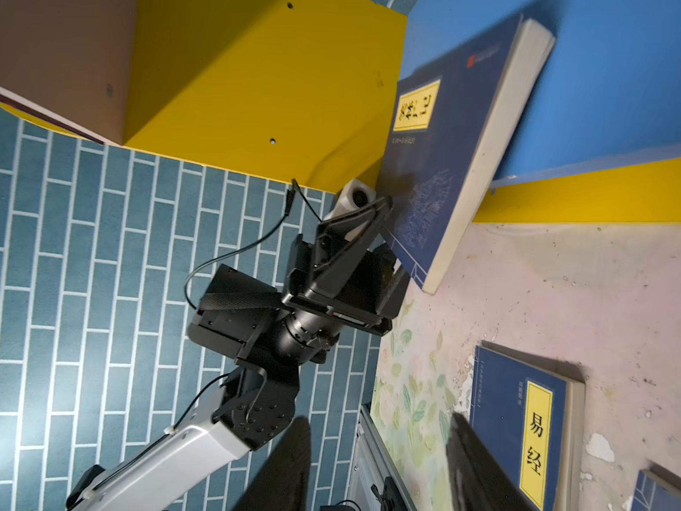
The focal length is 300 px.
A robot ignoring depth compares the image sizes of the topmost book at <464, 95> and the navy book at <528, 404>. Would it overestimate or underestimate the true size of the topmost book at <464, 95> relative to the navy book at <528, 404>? overestimate
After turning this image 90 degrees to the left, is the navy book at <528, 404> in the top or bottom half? top
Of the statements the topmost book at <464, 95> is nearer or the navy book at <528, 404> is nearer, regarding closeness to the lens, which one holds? the topmost book is nearer
